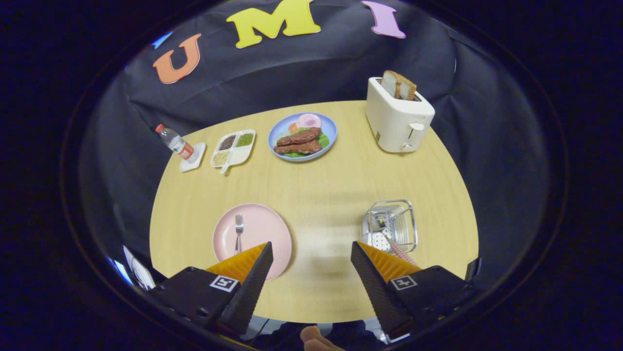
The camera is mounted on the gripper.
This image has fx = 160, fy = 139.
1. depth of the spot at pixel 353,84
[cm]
56
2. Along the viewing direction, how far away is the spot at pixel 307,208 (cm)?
35
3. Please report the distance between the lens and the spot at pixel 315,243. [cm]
30
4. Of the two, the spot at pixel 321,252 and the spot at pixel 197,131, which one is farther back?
spot at pixel 197,131
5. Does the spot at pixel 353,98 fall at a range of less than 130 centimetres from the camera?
Yes.
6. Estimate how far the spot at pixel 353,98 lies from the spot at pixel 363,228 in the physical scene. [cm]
65
